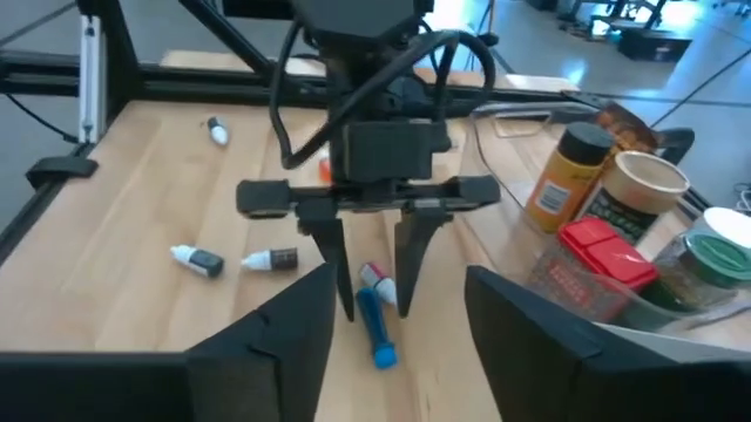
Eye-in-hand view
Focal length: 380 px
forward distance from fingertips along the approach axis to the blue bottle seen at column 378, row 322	0.154 meters
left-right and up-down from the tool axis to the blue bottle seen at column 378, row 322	left 0.006 meters and down 0.130 meters
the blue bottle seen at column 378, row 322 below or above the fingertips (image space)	below
